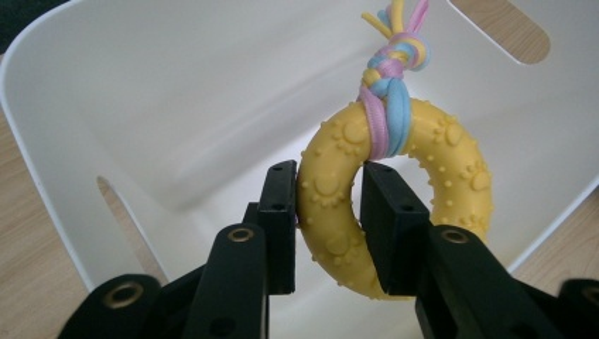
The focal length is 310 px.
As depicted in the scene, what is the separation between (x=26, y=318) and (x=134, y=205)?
0.452 feet

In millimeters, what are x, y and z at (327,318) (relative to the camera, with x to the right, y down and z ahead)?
(20, 111, 228)

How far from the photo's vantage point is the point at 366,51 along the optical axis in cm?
29.3

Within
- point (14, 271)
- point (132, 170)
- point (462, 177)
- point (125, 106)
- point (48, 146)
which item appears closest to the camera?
point (462, 177)

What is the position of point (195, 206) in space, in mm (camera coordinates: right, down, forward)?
(-83, 29, 244)

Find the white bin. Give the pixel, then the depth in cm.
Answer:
(140, 91), 17.9 cm

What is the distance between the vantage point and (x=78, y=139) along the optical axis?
0.143 meters

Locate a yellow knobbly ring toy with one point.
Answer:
(457, 175)

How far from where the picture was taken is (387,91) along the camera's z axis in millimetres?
88

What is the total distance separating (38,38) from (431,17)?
0.815 ft

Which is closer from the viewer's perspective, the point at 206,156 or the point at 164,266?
the point at 164,266

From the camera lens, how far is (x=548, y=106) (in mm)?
198

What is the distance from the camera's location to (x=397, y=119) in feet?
0.280

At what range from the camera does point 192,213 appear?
0.241m

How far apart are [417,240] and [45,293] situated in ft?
0.883

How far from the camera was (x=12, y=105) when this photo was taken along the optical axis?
4.25 inches

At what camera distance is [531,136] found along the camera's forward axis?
8.17 inches

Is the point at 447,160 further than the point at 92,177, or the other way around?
the point at 92,177

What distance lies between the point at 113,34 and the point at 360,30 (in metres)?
0.202
